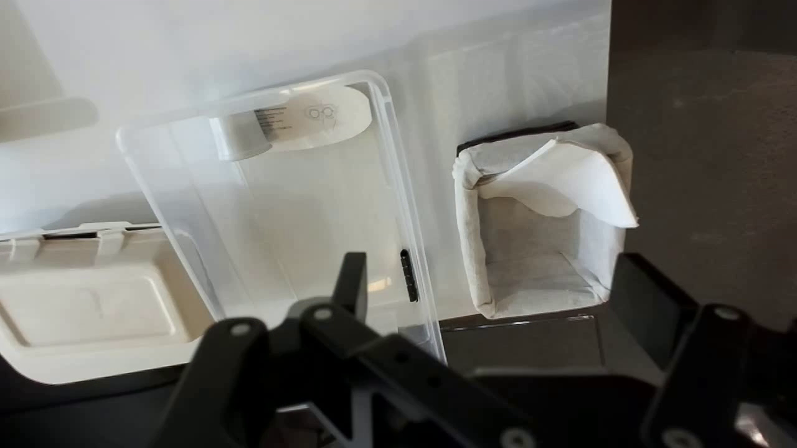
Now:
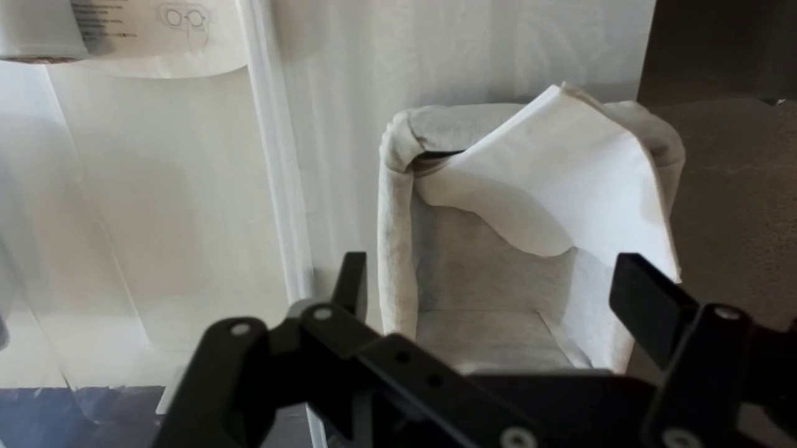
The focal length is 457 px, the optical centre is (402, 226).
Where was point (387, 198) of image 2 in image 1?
[464, 204]
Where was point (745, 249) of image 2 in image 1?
[742, 164]
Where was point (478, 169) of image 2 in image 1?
[514, 178]
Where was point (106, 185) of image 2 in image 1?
[274, 217]
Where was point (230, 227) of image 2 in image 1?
[352, 231]
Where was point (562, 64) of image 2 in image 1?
[555, 95]
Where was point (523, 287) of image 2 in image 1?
[548, 239]
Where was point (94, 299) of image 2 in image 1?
[268, 290]
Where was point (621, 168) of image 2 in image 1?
[598, 167]
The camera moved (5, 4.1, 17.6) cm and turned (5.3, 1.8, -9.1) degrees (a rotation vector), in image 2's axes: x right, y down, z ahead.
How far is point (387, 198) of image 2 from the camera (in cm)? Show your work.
Same point in image 1: (464, 204)
Lens distortion: small
With the camera's turn undone = (464, 204) rotated by (-5.3, -1.8, 9.1) degrees = (449, 255)
Shift in x = 449 − 387 = 62 px
Pixels from centre = 449 − 402 = 47 px
Depth = (focal length × move right − pixels from centre × move ahead) ÷ shift = (457 × 5 − 47 × 17.6) ÷ 62 = (2285 − 827.2) ÷ 62 = 1457.8 ÷ 62 = 23.5 cm
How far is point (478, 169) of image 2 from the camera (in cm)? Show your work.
Same point in image 1: (514, 178)
Lens distortion: small
With the camera's turn undone = (514, 178) rotated by (-5.3, -1.8, 9.1) degrees = (501, 237)
Shift in y = 237 − 169 = 68 px
Pixels from centre = 237 − 226 = 11 px
Depth = (focal length × move down − pixels from centre × move ahead) ÷ shift = (457 × 4.1 − 11 × 17.6) ÷ 68 = (1873.7 − 193.6) ÷ 68 = 1680.1 ÷ 68 = 24.7 cm
